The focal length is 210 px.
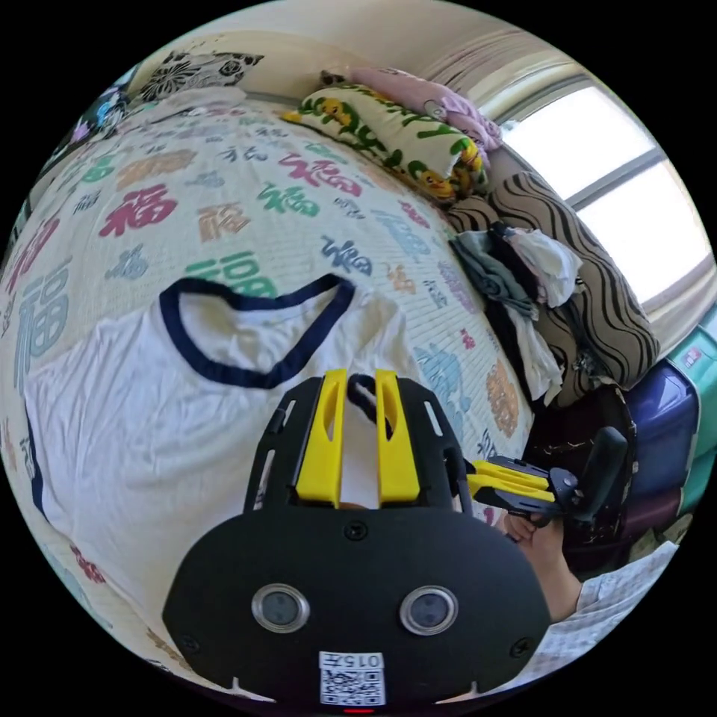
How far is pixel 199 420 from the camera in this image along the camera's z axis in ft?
0.409

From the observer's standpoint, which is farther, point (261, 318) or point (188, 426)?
point (261, 318)

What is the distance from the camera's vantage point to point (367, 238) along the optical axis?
303 mm

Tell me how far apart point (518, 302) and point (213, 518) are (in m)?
0.691

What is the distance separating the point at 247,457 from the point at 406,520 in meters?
0.135

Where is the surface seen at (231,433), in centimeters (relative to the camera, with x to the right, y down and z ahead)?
(-9.8, 5.1, 13.5)

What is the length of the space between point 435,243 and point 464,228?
0.353 meters

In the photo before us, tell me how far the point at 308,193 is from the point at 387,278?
8.18 inches

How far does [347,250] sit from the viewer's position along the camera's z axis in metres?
0.266

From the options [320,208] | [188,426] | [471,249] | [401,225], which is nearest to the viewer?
[188,426]

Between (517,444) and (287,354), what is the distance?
0.475 m

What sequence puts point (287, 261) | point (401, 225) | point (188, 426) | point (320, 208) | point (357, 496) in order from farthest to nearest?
point (401, 225)
point (320, 208)
point (287, 261)
point (357, 496)
point (188, 426)

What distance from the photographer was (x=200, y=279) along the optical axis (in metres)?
0.135

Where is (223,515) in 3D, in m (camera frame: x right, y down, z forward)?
(-0.101, 0.110, 0.109)

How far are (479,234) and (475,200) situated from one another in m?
0.324

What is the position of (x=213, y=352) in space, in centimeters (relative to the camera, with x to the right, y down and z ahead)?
(-12.0, -1.1, 14.5)

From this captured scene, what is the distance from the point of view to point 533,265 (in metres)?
0.409

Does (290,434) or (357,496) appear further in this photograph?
(357,496)

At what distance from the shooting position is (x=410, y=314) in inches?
11.43

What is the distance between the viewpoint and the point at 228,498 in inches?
4.58

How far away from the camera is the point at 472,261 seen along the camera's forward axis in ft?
1.646

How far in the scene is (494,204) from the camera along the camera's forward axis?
1.917 feet
